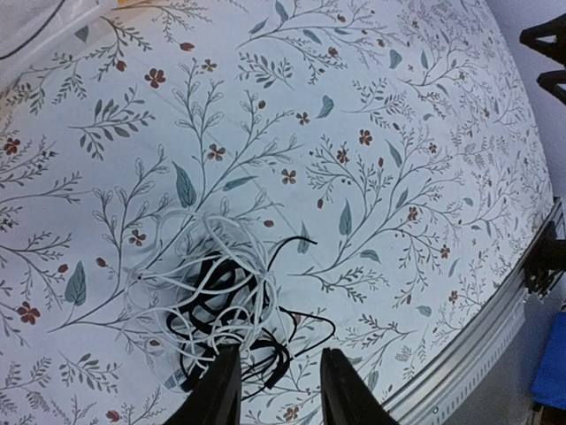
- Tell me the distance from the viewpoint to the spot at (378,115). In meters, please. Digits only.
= 0.29
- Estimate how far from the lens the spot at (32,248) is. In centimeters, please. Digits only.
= 17
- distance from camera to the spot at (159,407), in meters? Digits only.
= 0.19
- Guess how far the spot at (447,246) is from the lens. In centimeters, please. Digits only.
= 32
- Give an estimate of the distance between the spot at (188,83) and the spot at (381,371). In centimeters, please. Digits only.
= 33
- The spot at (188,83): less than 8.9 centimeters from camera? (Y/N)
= N
